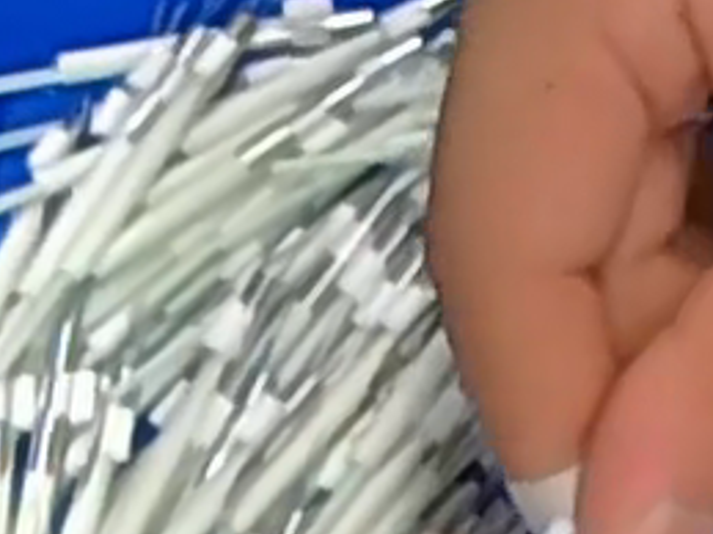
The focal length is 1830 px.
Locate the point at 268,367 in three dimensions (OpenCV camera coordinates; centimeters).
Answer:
(-1.3, 1.5, 28.4)

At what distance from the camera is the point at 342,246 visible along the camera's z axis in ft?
0.945

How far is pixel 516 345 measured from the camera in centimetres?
21.4

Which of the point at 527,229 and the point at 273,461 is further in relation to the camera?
the point at 273,461

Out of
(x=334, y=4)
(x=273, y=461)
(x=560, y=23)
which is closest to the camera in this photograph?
(x=560, y=23)

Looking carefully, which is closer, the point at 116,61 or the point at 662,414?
the point at 662,414

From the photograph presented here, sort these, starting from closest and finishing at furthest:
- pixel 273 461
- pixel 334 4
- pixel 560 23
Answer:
pixel 560 23 < pixel 273 461 < pixel 334 4

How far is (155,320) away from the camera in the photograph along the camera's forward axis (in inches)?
11.78

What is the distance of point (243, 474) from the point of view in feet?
0.918

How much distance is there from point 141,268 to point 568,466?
0.338 ft

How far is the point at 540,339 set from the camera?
21.3 centimetres

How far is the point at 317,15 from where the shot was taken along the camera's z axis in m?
0.310

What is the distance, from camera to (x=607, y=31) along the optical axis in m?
0.204

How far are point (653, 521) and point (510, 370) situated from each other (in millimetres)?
24

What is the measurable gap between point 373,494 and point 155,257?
5.4cm

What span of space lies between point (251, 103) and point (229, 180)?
14mm

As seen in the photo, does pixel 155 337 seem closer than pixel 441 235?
No

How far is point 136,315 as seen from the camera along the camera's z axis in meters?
0.298

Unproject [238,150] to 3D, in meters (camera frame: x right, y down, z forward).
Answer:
(-0.019, -0.019, 0.299)

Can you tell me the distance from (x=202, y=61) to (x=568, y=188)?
10.7 centimetres

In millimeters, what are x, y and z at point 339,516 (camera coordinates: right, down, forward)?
(-2, 37, 273)

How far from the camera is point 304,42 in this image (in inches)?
12.26
